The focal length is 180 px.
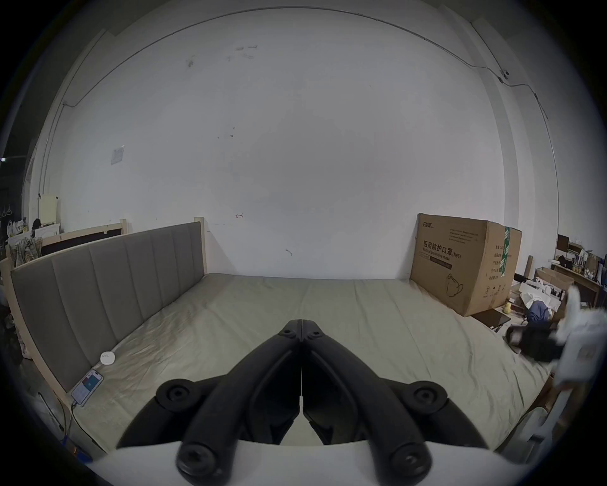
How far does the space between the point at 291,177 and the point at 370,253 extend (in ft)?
2.378

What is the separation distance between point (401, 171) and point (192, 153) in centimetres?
146.9

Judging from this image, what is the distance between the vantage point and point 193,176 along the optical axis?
3.396ft

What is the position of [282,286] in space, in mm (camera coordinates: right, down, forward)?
(-121, 244, 1007)

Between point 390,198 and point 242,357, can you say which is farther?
point 390,198

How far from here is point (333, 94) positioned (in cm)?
95.5

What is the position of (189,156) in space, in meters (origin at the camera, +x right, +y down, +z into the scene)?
(-0.809, -0.617, 1.005)

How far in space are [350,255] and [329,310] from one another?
500 mm

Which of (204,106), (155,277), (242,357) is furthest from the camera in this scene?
(204,106)

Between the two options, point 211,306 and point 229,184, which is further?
point 229,184

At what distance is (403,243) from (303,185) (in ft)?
2.658

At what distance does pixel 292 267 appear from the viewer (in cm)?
117.2

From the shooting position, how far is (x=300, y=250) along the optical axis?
1.154m

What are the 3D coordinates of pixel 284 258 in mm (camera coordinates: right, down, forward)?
(-128, 92, 1160)

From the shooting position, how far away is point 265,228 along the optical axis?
112.3cm

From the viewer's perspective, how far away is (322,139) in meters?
1.023

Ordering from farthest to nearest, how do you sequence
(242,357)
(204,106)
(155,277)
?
(204,106) → (155,277) → (242,357)

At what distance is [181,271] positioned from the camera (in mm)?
810

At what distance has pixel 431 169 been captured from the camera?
1.057 meters

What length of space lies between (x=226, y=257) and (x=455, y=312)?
4.688 ft

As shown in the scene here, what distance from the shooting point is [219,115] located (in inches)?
37.82

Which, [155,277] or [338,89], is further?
[338,89]

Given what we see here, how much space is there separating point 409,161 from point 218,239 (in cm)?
143.9
